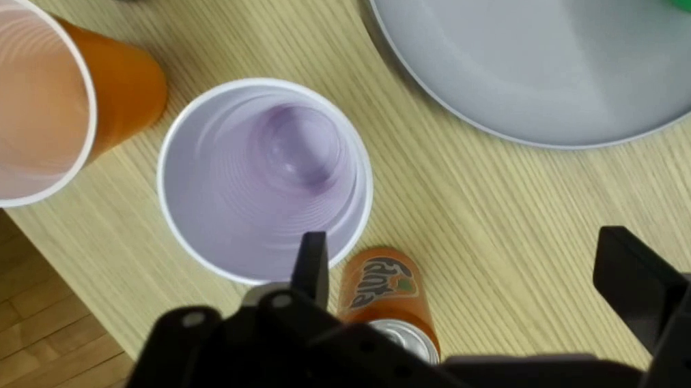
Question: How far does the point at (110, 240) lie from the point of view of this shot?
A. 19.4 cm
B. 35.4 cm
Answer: B

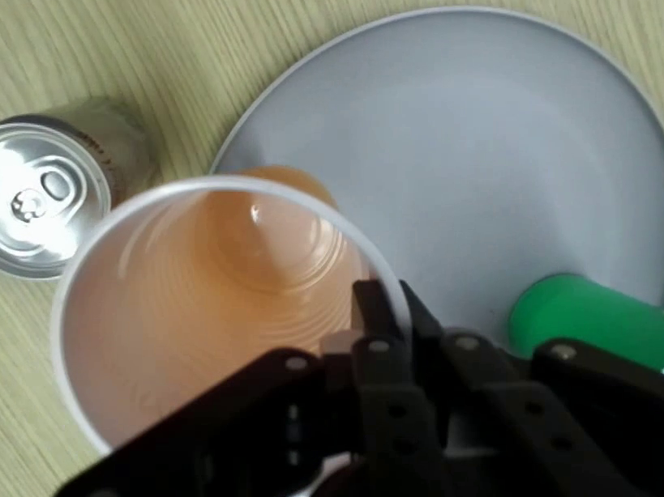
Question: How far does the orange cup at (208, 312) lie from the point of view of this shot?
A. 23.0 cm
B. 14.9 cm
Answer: A

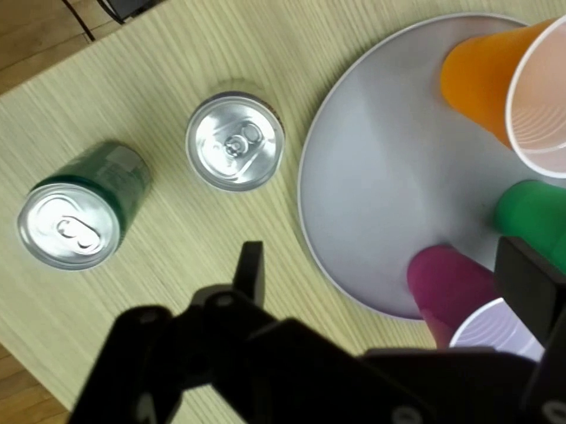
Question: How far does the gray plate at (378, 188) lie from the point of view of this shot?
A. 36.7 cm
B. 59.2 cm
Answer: A

